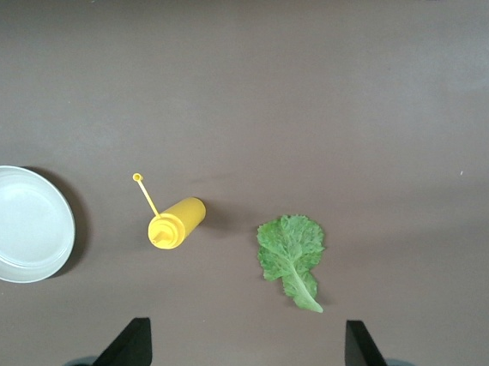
If your gaze crosses the photo side to side and lands on the yellow squeeze bottle at 172,225 later than the leaf, which edge is it heading toward, left or right? left
If the yellow squeeze bottle at 172,225's image x-coordinate (increasing rightward) were mistakenly reported using the leaf's, would the value be too large or too small? too large
